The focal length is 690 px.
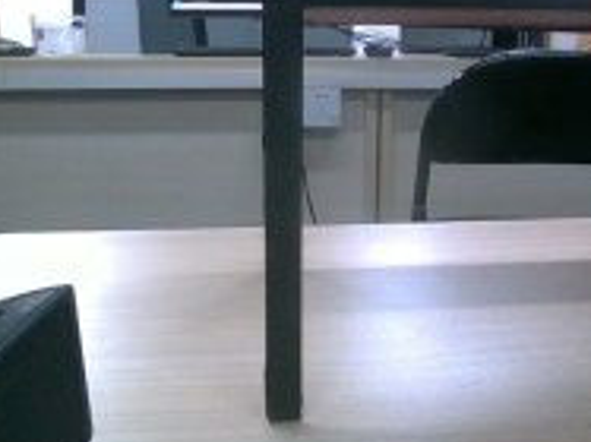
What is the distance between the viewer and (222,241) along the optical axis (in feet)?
1.736

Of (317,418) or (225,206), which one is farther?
(225,206)

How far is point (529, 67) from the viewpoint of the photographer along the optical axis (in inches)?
36.95

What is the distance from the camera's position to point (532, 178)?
1.459m

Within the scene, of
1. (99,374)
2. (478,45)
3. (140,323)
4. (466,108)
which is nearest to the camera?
(99,374)

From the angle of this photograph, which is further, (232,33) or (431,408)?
(232,33)

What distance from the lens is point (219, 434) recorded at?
10.55 inches

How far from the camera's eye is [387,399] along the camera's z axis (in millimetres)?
289

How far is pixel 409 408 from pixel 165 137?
126.5cm

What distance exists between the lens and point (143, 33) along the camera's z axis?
2218mm

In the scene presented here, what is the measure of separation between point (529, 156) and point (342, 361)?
76.3 centimetres

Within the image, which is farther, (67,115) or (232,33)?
(232,33)

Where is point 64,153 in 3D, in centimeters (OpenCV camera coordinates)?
(-47.4, -13.9, 147.4)

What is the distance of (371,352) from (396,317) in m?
0.046

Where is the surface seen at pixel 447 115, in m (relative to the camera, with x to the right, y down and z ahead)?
(0.215, -0.149, 0.968)

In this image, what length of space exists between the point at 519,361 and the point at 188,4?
1.607 metres

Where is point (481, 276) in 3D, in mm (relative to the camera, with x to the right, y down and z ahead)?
(121, 36, 436)

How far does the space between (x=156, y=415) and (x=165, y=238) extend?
0.267 m

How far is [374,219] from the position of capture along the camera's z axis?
1.527m

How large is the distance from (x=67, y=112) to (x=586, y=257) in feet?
3.993

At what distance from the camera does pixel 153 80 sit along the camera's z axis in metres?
1.439

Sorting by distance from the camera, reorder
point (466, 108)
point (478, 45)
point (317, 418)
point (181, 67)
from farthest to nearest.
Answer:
1. point (478, 45)
2. point (181, 67)
3. point (466, 108)
4. point (317, 418)

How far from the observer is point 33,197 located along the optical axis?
4.896ft
